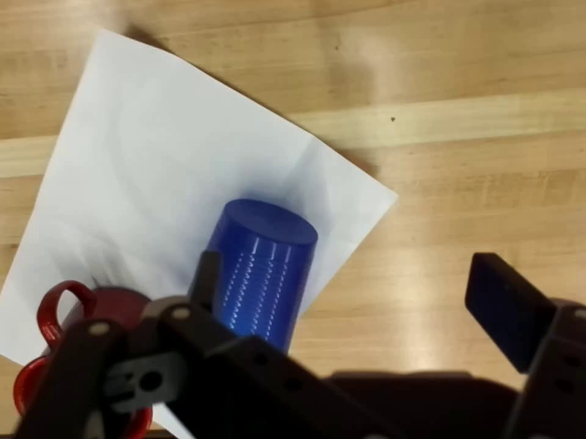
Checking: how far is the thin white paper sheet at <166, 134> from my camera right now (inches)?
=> I'd say 11.3 inches.
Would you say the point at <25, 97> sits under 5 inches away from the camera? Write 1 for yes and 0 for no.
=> 0
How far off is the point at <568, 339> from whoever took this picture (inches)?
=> It's roughly 4.1 inches from the lens.
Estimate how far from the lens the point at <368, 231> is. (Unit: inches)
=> I'd estimate 12.7 inches.
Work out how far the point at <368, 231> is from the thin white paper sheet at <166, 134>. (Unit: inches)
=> Around 6.1 inches, point to point.
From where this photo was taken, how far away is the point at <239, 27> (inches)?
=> Looks like 10.2 inches.
